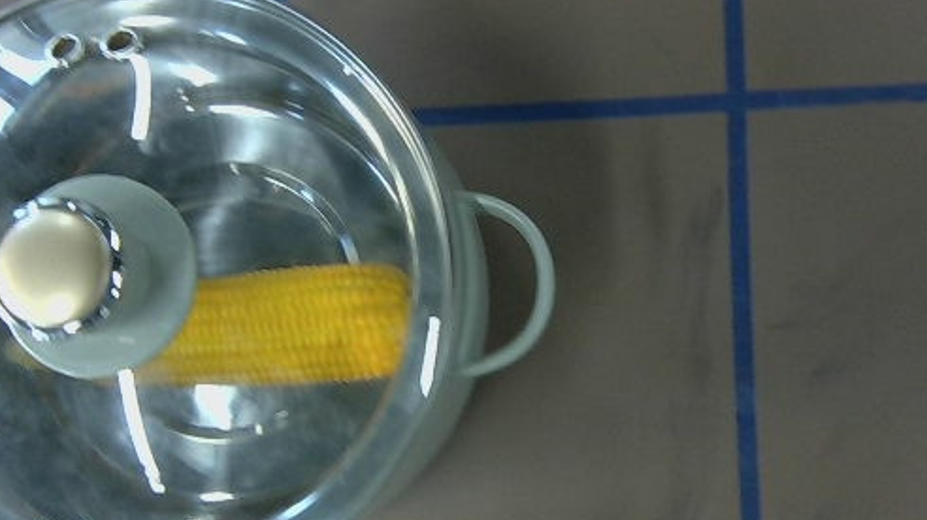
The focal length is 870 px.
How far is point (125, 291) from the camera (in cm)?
26.5
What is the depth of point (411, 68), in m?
0.460
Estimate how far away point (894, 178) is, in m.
0.439
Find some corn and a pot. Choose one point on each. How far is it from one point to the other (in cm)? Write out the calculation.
Corn: at (306, 323), depth ≈ 36.3 cm
Pot: at (185, 285), depth ≈ 28.6 cm
Gap in the image plane ≈ 2.7 cm
Depth gap = 36.3 - 28.6 = 7.7 cm
Total distance = sqrt(gap in the image plane^2 + depth gap^2) = sqrt(2.7^2 + 7.7^2) = 8.2 cm
